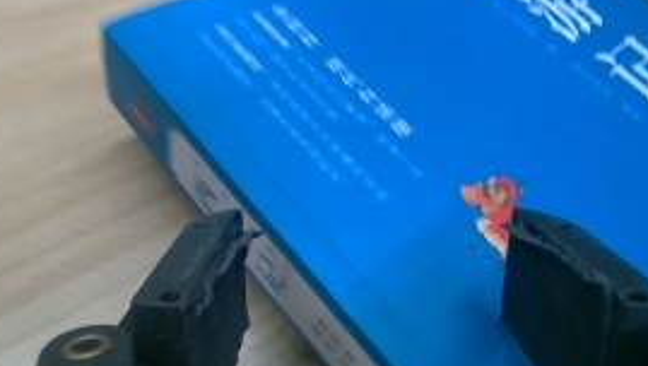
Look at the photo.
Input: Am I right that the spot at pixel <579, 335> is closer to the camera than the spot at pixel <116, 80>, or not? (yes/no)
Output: Yes.
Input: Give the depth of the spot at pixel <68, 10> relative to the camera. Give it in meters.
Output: 0.199m.
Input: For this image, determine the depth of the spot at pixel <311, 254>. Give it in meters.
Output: 0.112m.
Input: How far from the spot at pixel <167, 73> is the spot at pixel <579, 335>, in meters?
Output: 0.108m.
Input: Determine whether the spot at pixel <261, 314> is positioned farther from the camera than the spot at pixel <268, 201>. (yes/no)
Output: Yes.
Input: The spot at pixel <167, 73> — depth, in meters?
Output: 0.133m.
